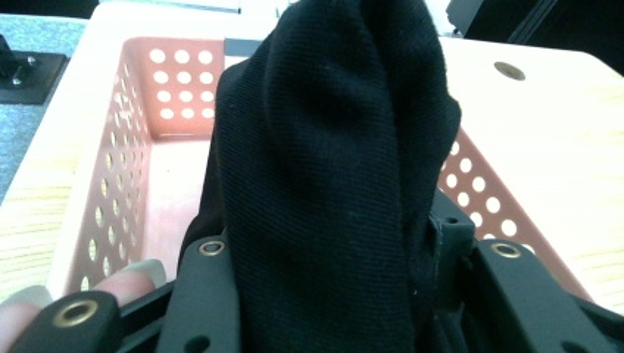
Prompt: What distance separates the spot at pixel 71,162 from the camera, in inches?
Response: Depth: 8.9in.

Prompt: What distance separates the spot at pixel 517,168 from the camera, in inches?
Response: Depth: 12.7in.

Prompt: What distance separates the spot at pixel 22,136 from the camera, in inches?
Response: Depth: 37.9in.

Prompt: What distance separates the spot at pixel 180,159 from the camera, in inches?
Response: Depth: 9.7in.

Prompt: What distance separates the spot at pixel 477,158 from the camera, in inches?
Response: Depth: 7.6in.

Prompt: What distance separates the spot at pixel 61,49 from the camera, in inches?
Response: Depth: 49.6in.

